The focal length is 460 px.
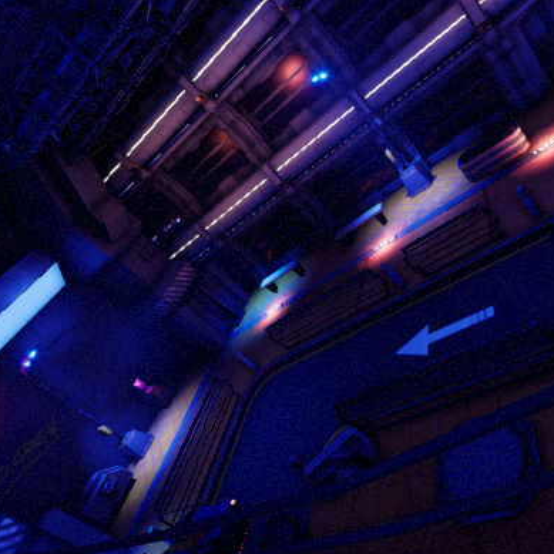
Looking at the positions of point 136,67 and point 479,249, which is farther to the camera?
point 136,67

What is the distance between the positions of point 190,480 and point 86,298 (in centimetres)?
1191

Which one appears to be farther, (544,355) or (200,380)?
(200,380)

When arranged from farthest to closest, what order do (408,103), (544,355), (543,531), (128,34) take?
(408,103), (128,34), (544,355), (543,531)

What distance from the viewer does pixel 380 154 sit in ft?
63.7

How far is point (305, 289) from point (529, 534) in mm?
14027

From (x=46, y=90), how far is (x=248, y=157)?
9349 millimetres

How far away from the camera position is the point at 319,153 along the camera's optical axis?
19.1m

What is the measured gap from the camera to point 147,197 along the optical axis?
24403mm

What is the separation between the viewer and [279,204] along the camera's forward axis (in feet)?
72.6

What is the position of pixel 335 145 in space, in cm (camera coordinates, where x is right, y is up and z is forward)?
(256, 547, 1899)

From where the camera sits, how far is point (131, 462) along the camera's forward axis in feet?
67.0

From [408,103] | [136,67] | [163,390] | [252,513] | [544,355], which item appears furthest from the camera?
[163,390]

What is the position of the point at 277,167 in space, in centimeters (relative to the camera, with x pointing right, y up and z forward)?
(14, 472, 1988)

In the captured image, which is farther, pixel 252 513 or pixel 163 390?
pixel 163 390

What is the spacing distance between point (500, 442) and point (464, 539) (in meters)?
1.72

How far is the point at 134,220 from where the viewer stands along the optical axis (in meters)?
22.9

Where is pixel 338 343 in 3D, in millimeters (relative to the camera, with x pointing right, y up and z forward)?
(2112, -2228, 14938)

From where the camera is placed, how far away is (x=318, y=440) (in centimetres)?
1217

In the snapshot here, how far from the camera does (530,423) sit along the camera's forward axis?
752 cm

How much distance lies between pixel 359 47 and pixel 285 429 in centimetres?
1408

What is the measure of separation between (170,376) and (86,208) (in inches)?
358

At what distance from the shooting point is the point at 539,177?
41.2 feet
